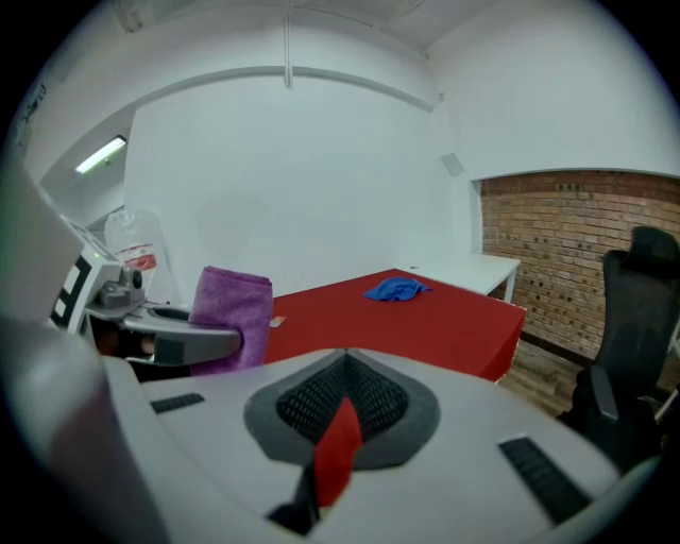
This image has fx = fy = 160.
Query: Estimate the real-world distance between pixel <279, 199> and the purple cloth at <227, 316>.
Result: As the crow flies, pixel <279, 199> to the purple cloth at <227, 316> is 30.1 inches.
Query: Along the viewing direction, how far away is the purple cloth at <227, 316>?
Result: Relative to the camera, the purple cloth at <227, 316> sits at a depth of 5.4 inches.
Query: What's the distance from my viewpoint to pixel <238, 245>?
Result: The depth of pixel <238, 245> is 28.0 inches.
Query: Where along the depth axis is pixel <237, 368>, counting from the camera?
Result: The range from the camera to pixel <237, 368> is 4.8 inches.
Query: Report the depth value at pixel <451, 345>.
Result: The image puts pixel <451, 345> at a depth of 14.2 inches.
